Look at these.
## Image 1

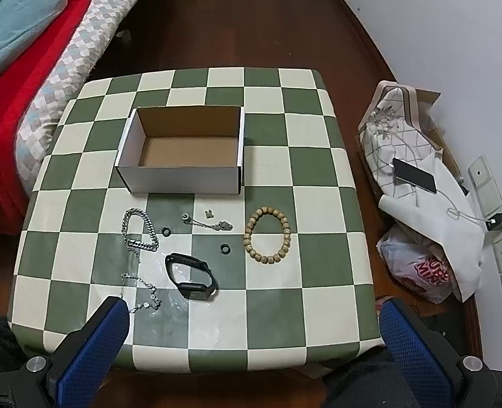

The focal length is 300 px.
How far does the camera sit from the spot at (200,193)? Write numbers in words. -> seventeen inches
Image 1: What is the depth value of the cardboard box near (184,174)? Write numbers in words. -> sixteen inches
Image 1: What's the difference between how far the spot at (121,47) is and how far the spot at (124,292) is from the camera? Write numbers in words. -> thirty-nine inches
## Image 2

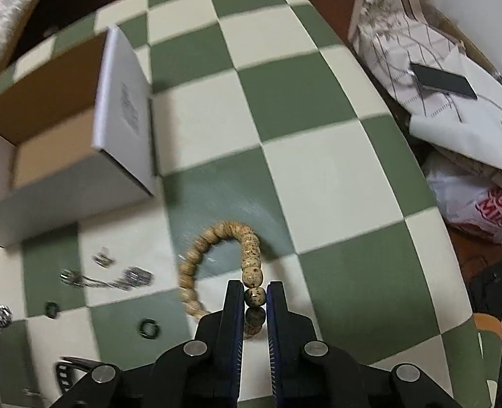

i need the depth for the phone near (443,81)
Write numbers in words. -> eighteen inches
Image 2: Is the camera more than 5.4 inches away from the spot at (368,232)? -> yep
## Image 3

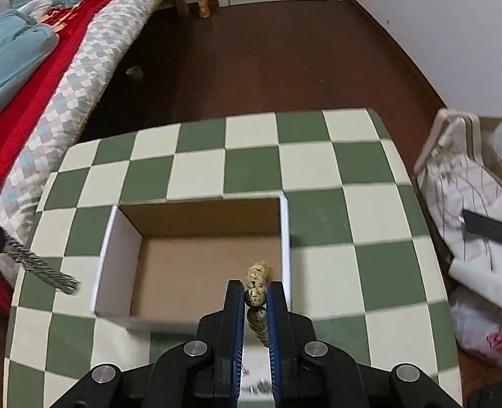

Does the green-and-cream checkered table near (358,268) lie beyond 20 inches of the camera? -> nope
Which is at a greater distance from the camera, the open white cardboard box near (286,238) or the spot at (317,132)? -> the spot at (317,132)
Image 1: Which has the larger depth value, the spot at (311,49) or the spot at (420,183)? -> the spot at (311,49)
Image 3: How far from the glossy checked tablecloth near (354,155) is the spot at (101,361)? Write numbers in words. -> sixteen inches
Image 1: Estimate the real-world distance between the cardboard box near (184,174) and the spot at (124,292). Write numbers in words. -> seven inches
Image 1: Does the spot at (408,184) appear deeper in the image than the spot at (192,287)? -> yep
